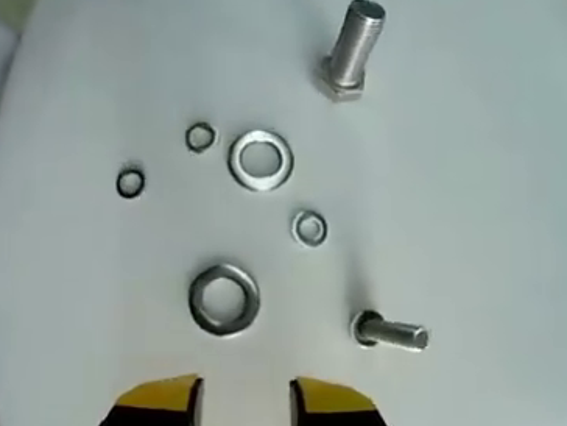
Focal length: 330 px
From the viewpoint of this photo, point (318,53) is 20.8 centimetres away.
The camera sees point (131,11) at a depth of 20.5 centimetres.
Weighing point (390,314) against point (181,24) for camera distance, the nearer is point (390,314).
The distance between the lens and point (377,364) is 15.9 centimetres.
Point (383,355) appears at a camera distance of 16.1 centimetres.
The range from the camera to point (422,25) is 23.4 centimetres.
